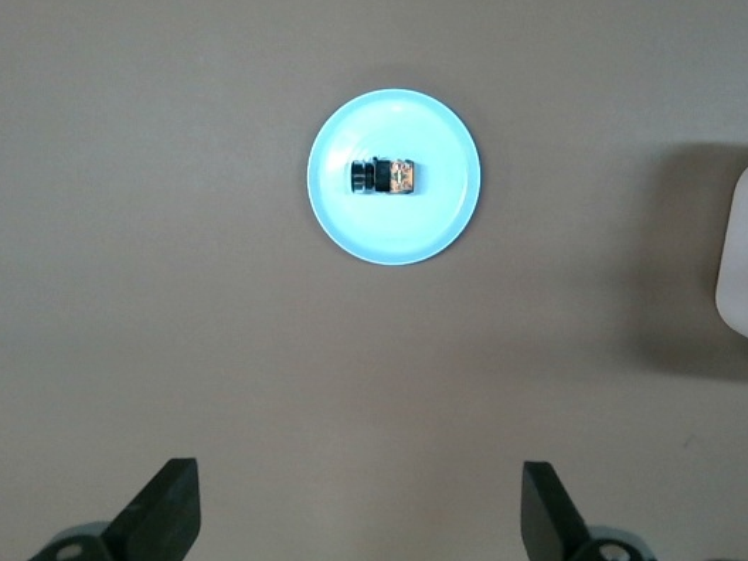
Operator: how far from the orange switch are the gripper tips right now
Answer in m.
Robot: 0.448
